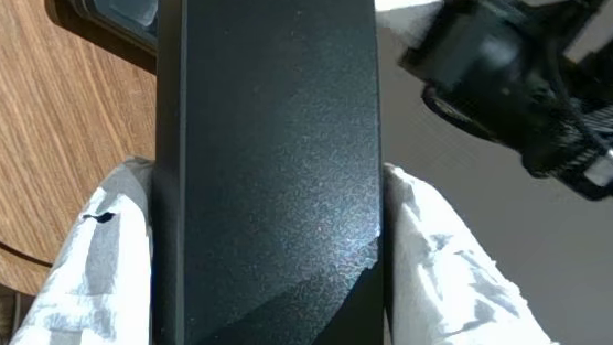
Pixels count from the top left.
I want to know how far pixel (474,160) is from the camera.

Depth: 105 cm.

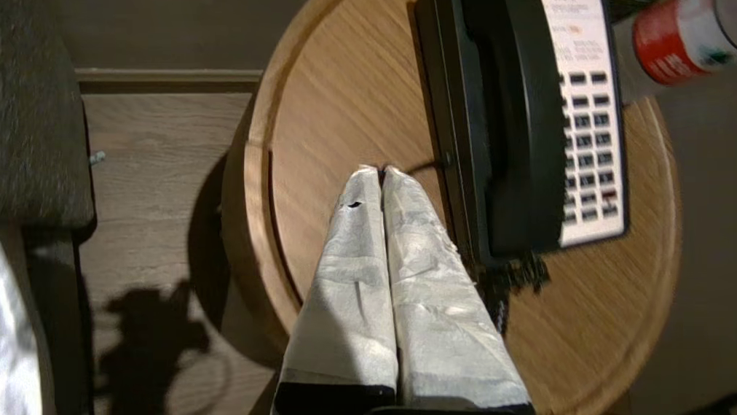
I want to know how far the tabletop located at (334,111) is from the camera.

Depth: 35 cm.

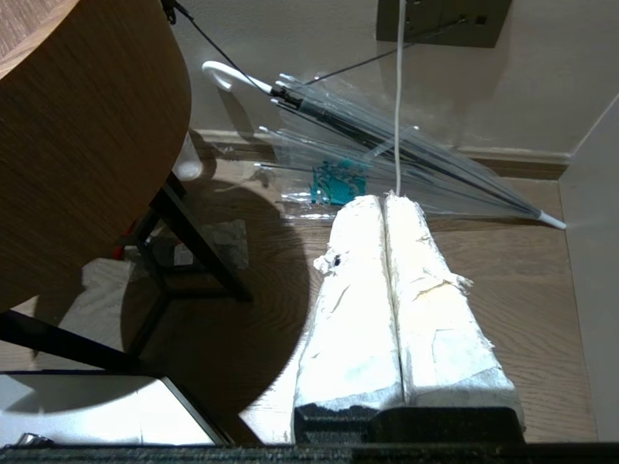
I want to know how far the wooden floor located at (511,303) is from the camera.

Depth: 69 cm.

